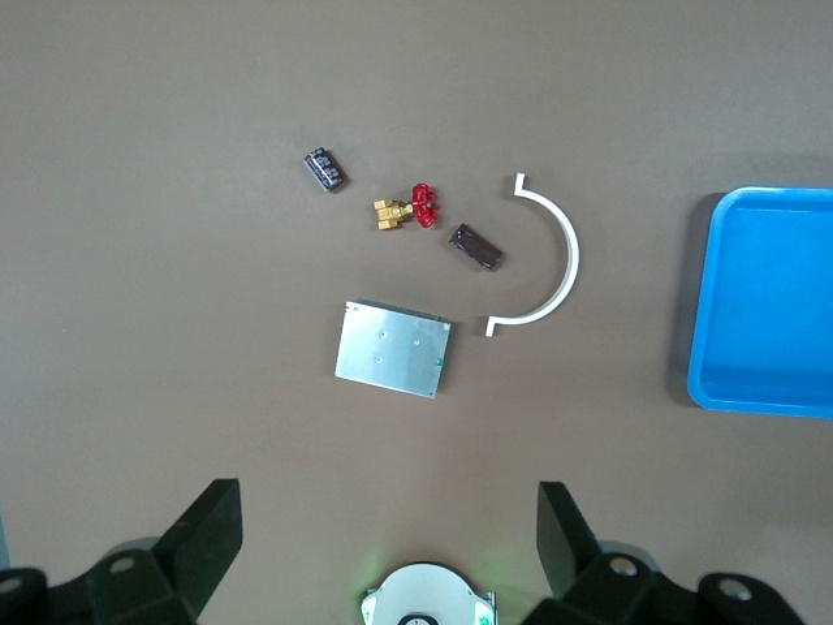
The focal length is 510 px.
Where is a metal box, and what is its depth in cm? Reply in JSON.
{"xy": [392, 348], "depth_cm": 62.2}
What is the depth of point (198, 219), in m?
0.655
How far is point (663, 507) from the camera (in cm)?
66.6
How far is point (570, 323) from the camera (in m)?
0.632
